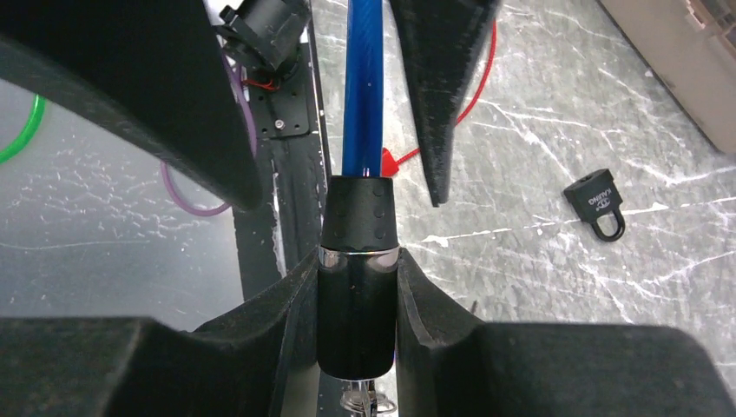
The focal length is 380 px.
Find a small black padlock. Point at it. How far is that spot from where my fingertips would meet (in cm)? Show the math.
Where the fingertips would meet: pixel (360, 254), depth ≈ 14.9 cm
Small black padlock: pixel (594, 197), depth ≈ 46.1 cm
Ahead = object depth - fingertip depth = 46.1 - 14.9 = 31.2 cm
Right of the fingertips ≈ 27.6 cm
Down from the fingertips ≈ -3.0 cm
Total distance = sqrt(ahead^2 + right^2 + down^2) = sqrt(31.2^2 + 27.6^2 + (-3.0)^2) = 41.8 cm
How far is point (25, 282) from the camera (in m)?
0.453
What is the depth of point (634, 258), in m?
0.487
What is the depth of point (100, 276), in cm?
45.6
